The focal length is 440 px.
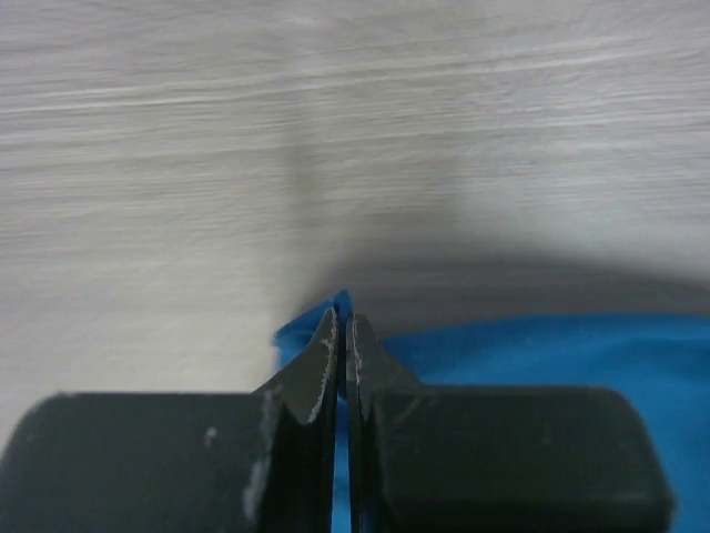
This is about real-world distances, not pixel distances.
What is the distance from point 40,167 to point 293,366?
0.221 meters

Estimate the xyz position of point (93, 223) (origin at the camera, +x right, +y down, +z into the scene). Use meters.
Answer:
(-0.144, -0.025, 0.237)

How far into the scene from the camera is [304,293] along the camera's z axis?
23.3 cm

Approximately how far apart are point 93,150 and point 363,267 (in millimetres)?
154

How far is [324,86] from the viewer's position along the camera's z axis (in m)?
0.204

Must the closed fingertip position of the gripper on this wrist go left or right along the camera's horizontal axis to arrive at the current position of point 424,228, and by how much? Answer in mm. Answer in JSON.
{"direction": "right", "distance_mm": 37}

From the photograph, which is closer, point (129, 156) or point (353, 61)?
point (353, 61)

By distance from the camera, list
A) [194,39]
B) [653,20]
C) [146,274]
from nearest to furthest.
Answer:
[653,20] < [194,39] < [146,274]

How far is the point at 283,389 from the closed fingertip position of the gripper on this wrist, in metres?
0.067

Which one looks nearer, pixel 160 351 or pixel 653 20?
pixel 653 20

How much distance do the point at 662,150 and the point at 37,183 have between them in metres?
0.314

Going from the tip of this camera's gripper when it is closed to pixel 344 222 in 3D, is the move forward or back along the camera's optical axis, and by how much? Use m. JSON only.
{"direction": "forward", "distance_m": 0.071}

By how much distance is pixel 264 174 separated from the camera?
0.716ft

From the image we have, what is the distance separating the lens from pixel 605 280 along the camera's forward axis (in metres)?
0.212

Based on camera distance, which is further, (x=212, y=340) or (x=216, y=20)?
(x=212, y=340)

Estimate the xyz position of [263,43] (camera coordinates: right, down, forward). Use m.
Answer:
(-0.043, -0.105, 0.202)

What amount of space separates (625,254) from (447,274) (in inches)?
3.33

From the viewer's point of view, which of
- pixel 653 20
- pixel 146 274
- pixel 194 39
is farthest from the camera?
pixel 146 274

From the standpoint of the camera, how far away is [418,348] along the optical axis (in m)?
0.227

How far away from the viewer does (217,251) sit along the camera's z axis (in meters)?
0.233

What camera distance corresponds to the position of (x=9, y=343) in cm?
26.6

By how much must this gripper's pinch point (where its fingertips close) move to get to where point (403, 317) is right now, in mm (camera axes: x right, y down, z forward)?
(28, 7, 80)

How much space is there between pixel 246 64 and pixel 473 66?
105 millimetres

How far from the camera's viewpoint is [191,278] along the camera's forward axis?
23.9cm

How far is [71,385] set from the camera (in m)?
0.269

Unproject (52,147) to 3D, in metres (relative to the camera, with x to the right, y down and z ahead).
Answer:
(-0.161, -0.065, 0.228)
